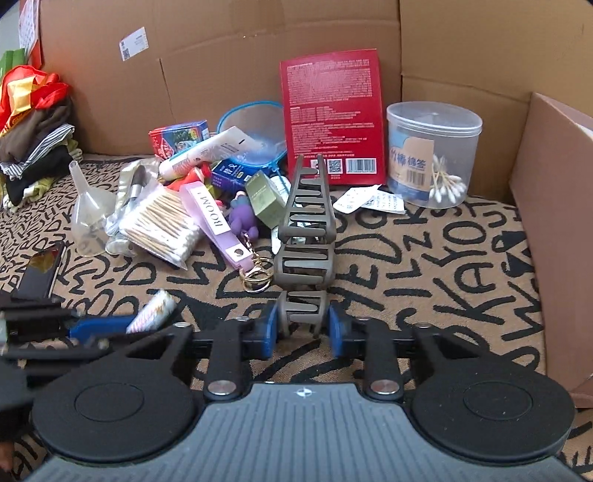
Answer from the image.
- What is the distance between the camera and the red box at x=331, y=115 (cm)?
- Its depth is about 24.9cm.
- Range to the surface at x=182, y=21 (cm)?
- Its depth is about 26.3cm.
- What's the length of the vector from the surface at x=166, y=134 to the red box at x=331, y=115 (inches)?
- That's roughly 8.0in.
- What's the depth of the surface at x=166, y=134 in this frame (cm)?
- It's about 29.7cm away.
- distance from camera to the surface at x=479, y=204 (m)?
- Estimated at 0.236m.
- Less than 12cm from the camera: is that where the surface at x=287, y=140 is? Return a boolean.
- False
